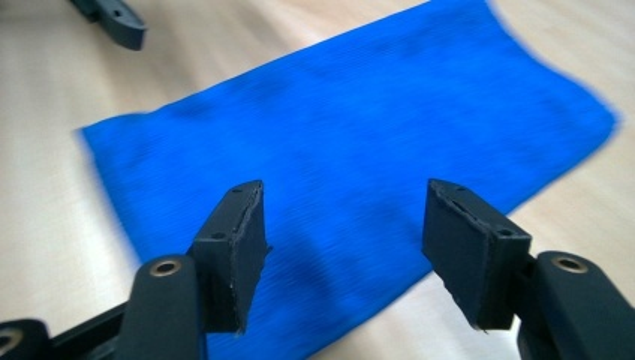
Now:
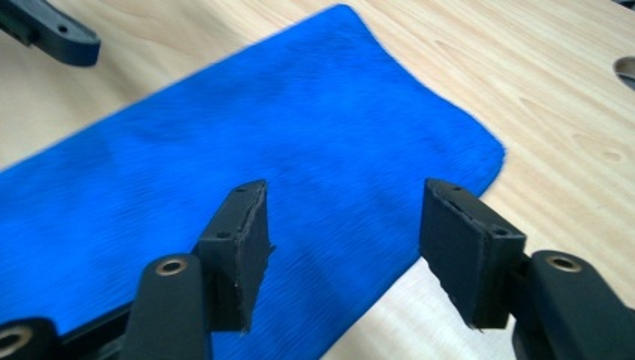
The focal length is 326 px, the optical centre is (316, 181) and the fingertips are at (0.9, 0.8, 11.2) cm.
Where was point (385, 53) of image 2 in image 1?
[502, 30]
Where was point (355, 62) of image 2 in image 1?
[460, 43]
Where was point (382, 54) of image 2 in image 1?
[499, 32]
